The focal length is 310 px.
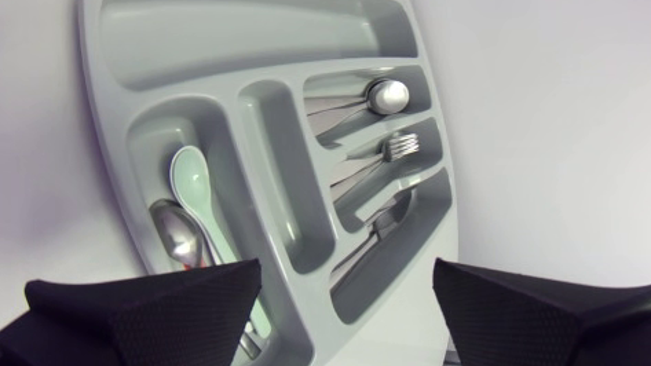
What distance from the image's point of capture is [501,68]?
0.491m

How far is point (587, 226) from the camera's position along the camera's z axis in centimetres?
47.4

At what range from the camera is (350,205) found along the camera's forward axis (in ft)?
0.925

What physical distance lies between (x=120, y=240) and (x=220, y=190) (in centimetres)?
6.9

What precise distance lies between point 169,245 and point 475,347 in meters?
0.158

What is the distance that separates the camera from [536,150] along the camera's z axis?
50.4 cm

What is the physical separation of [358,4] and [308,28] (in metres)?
0.074

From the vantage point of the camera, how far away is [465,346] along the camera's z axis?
0.264ft

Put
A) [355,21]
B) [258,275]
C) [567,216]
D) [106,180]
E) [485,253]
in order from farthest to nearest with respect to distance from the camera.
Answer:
[485,253], [567,216], [355,21], [106,180], [258,275]

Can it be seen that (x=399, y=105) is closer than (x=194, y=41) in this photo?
No

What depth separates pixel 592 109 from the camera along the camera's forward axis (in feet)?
1.330

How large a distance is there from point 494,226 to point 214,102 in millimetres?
637

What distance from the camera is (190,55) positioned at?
184mm

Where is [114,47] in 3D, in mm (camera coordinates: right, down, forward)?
(-126, -79, 142)

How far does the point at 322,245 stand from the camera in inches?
8.62

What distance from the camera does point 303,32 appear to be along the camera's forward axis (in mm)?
274

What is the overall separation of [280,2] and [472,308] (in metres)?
0.266

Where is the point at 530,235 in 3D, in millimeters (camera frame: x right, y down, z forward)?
(439, 114, 563)

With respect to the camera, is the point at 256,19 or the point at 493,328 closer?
the point at 493,328

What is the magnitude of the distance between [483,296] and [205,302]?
0.243ft

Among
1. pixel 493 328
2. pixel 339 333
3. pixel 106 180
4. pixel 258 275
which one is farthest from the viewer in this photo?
pixel 339 333

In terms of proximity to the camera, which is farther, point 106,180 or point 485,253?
point 485,253

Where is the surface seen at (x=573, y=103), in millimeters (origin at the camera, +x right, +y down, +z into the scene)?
(450, -149, 428)
